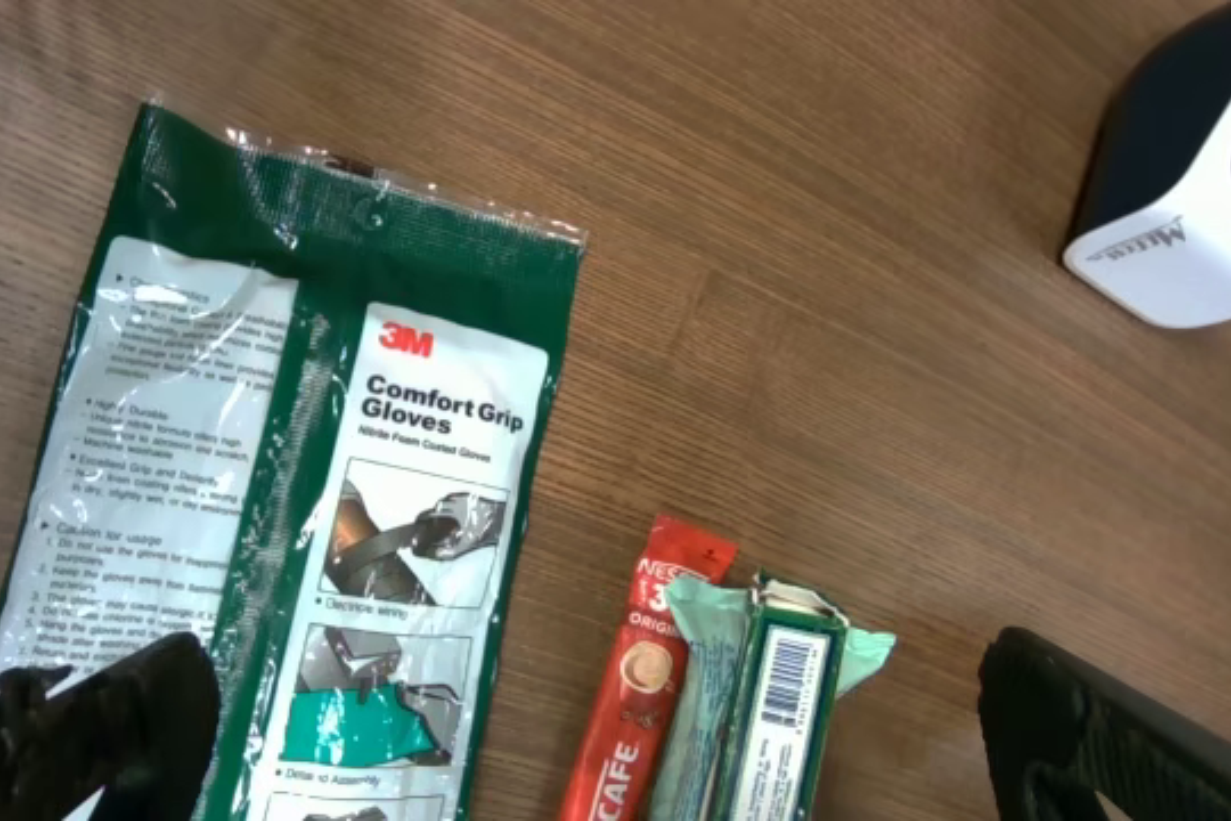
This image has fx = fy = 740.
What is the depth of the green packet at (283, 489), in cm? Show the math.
Physical size ≈ 13.3 cm
Endpoints: (46, 427), (515, 551)
Size in the image = √((515 - 46)² + (551 - 427)²) = 485 px
Depth = focal length × physical size / size in the image = 740 × 13.3 / 485 = 20.3 cm
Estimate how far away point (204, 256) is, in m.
0.213
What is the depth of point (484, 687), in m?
0.234
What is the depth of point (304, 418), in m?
0.213
